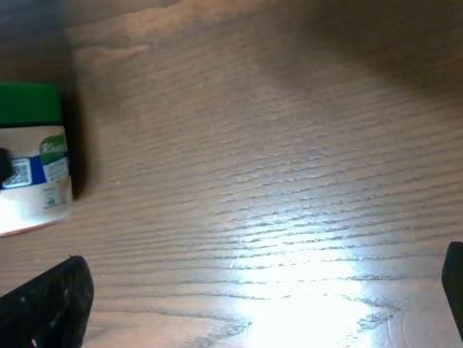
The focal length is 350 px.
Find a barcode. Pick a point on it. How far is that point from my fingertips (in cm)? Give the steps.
Where the fingertips would meet: pixel (257, 281), depth ~ 9.5 cm
Barcode: pixel (20, 179), depth ~ 18.7 cm
Forward = object depth - fingertip depth = 18.7 - 9.5 = 9.2 cm
Right of the fingertips ~ -12.8 cm
Down from the fingertips ~ -2.0 cm
Distance = sqrt(forward**2 + right**2 + down**2) = sqrt(9.2**2 + (-12.8)**2 + (-2.0)**2) = 15.9 cm
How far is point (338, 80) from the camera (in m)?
0.189
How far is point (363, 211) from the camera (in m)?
0.194
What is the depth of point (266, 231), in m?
0.211
